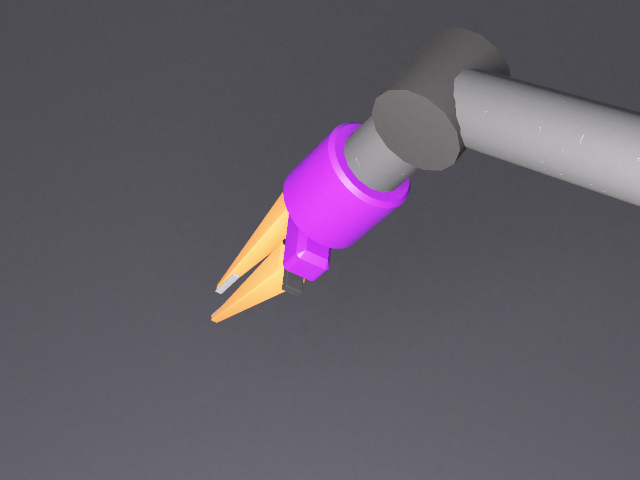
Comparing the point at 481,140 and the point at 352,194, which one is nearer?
the point at 481,140

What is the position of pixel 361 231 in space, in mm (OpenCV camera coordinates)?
(27, -5, 690)

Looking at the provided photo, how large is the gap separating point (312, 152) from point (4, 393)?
1.796ft

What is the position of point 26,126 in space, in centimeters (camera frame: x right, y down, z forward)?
(-36.5, -14.1, 133.8)

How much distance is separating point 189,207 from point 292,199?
0.56 meters

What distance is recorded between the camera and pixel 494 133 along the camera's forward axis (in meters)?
0.58

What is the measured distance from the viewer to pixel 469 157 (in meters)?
1.27

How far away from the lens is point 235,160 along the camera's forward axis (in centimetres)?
128.3

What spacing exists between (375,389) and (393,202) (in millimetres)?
432

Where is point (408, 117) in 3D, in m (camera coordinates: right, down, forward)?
(0.050, -0.069, 0.609)

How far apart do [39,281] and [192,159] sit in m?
0.24

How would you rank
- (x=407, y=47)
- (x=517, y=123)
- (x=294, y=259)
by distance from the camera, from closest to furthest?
1. (x=517, y=123)
2. (x=294, y=259)
3. (x=407, y=47)

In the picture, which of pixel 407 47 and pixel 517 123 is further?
pixel 407 47

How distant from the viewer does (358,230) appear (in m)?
0.69

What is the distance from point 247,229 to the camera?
3.973ft

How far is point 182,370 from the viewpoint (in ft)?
3.58

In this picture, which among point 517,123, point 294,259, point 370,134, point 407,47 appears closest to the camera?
point 517,123

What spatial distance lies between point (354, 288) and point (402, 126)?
546 millimetres

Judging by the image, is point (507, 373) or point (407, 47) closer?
point (507, 373)

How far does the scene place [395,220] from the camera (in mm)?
1210

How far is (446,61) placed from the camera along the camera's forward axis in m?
0.61

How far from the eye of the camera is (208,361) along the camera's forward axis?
109.8 centimetres

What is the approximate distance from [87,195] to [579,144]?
823 millimetres
